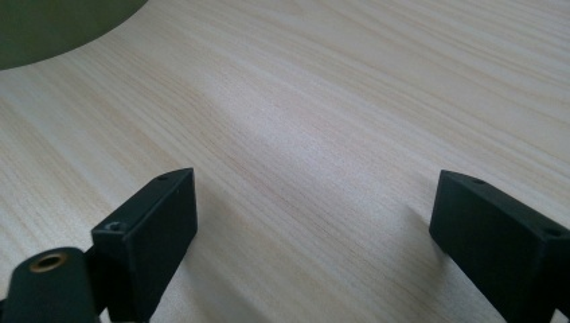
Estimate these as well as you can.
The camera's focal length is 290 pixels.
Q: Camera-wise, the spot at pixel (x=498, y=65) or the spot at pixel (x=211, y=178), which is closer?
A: The spot at pixel (x=211, y=178)
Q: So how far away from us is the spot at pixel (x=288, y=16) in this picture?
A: 16 centimeters
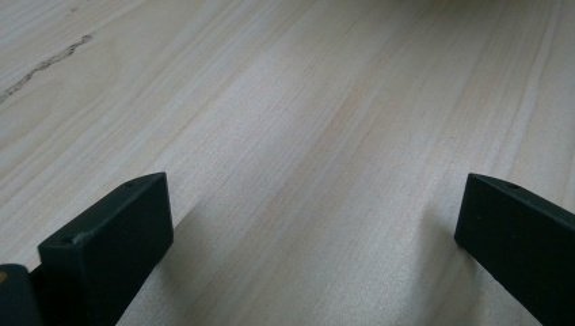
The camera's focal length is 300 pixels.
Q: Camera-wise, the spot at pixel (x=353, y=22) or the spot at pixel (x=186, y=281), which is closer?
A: The spot at pixel (x=186, y=281)
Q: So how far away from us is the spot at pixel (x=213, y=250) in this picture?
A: 10 centimeters
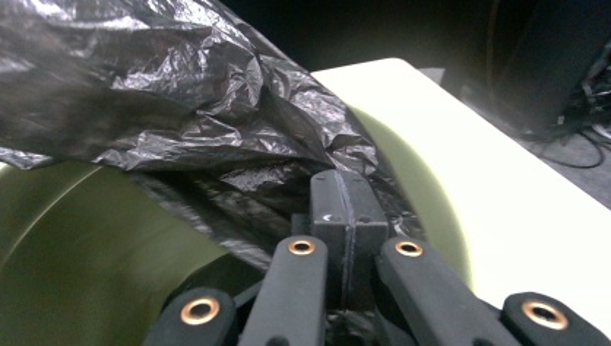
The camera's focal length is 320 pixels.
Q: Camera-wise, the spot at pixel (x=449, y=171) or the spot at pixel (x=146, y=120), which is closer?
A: The spot at pixel (x=146, y=120)
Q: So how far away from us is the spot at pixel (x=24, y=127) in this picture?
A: 9 centimeters
